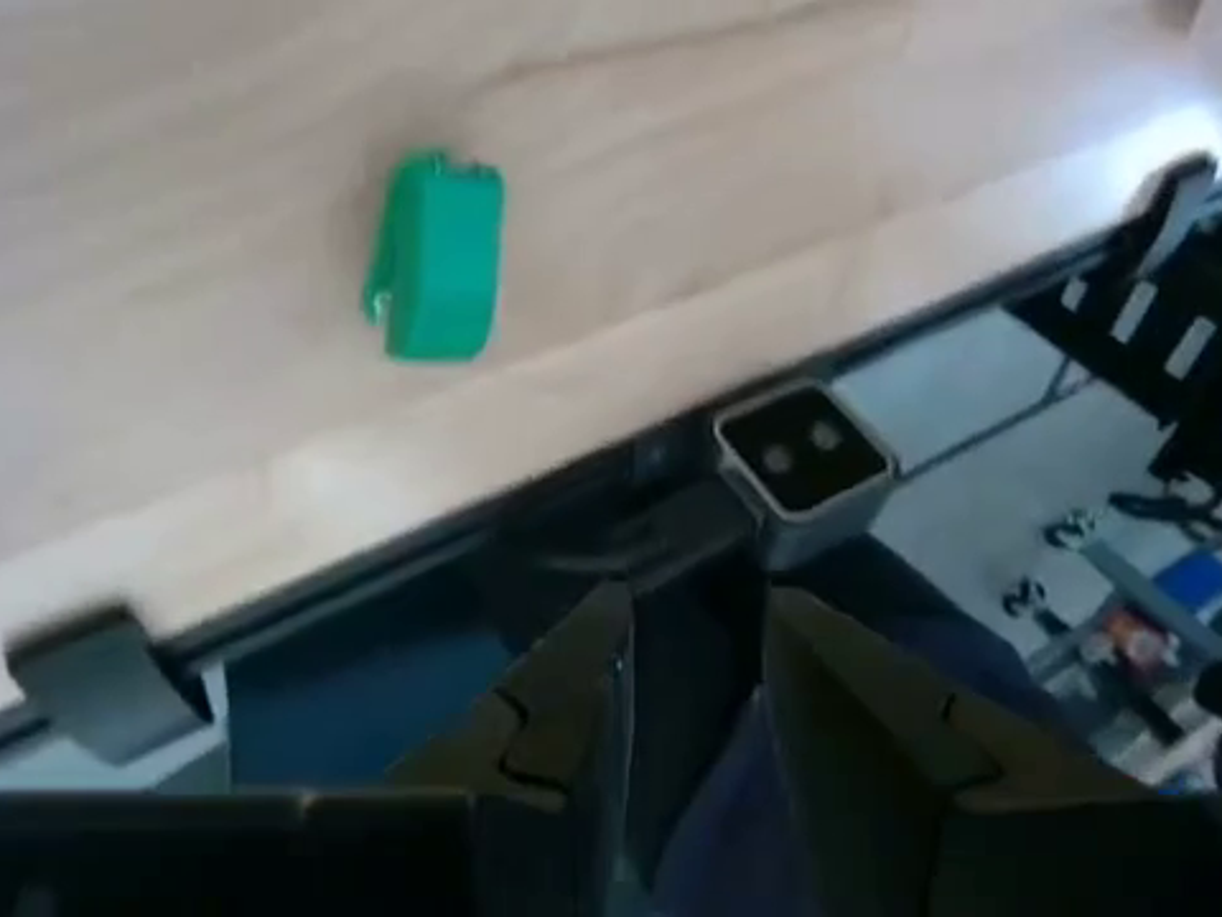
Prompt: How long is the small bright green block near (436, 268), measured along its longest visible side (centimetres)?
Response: 3.8

